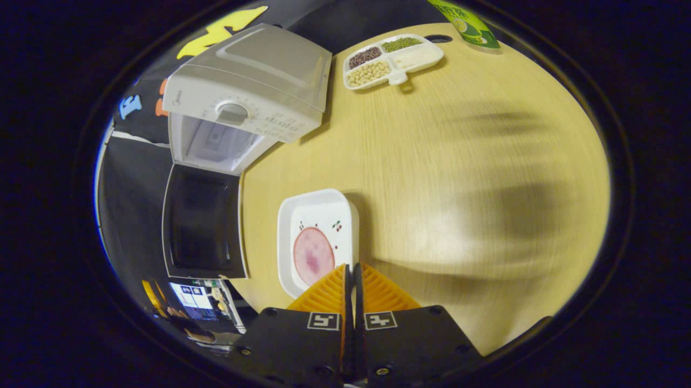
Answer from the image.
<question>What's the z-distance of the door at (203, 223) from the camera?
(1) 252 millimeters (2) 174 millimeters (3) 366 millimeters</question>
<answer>(3)</answer>
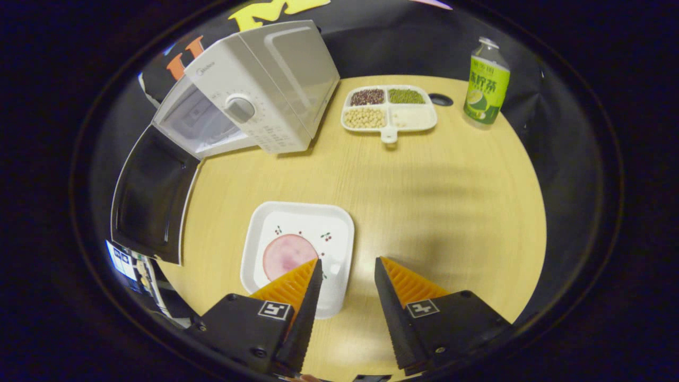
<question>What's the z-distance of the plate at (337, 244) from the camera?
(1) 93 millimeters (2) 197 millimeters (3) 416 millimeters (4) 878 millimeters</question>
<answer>(2)</answer>
